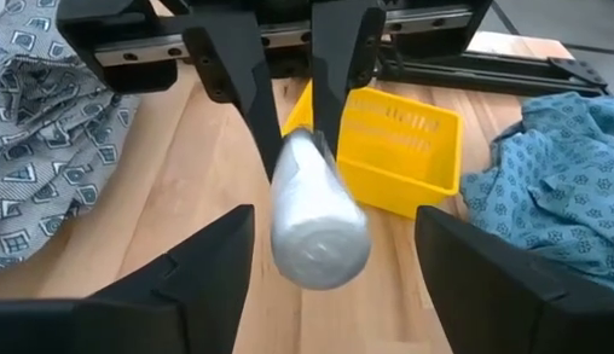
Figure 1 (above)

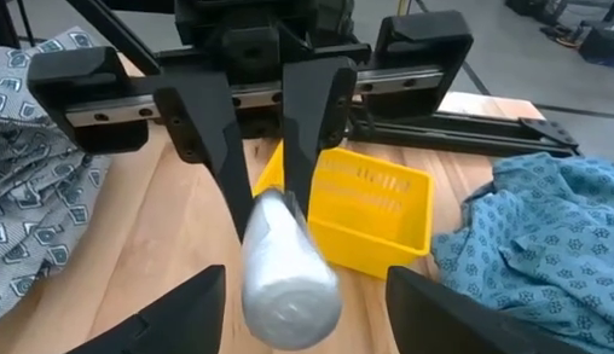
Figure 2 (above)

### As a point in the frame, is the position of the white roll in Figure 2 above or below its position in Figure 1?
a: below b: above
a

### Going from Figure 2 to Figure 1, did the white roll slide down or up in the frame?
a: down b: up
b

